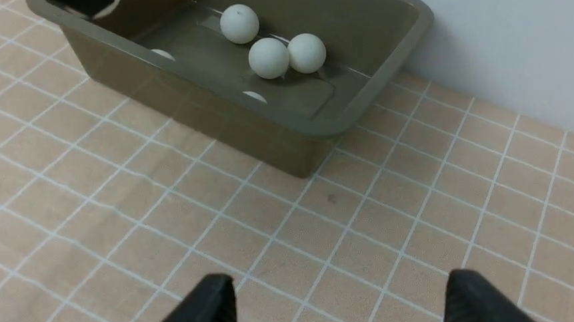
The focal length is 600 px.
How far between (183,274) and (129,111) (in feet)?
0.62

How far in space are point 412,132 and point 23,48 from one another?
0.40 meters

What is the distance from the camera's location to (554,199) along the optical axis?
0.54 meters

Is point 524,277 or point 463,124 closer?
point 524,277

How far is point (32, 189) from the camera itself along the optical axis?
0.50m

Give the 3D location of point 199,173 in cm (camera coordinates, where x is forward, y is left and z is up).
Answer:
(52.7, 7.5, -1.1)

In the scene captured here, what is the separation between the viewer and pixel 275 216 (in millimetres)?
502

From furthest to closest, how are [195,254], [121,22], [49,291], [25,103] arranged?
[121,22] → [25,103] → [195,254] → [49,291]

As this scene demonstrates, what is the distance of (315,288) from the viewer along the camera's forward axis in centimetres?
45.7

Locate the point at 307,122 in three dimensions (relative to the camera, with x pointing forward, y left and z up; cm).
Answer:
(45.0, -1.5, 2.9)

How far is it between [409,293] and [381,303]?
2.4 cm

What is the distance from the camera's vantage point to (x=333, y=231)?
49.5 centimetres

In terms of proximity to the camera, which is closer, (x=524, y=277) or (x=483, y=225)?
(x=524, y=277)

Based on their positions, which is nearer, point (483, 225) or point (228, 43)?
point (483, 225)

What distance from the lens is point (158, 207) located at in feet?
1.63

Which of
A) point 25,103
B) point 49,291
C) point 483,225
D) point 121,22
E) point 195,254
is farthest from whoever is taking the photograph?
point 121,22

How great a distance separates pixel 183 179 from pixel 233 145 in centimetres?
5.5

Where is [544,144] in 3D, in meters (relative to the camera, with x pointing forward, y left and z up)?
(0.591, -0.256, 0.016)

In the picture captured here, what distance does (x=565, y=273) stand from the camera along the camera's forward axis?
484mm

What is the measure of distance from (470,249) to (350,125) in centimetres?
15.1

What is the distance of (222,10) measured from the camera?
0.68 meters

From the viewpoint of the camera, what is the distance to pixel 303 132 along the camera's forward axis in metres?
0.44

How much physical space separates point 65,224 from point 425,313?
11.18 inches
